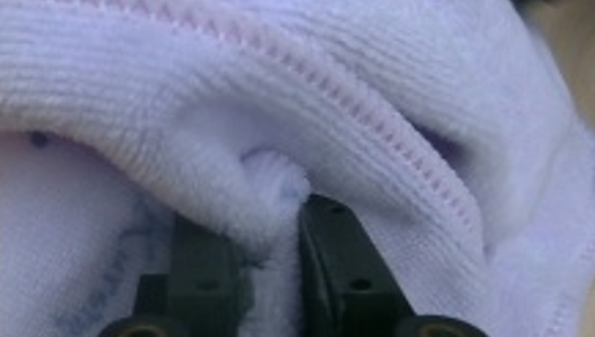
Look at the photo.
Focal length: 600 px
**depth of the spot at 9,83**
72 millimetres

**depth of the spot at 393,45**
101 millimetres

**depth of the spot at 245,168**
95 millimetres

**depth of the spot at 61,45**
73 millimetres

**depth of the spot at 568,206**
169 millimetres

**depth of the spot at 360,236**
90 millimetres

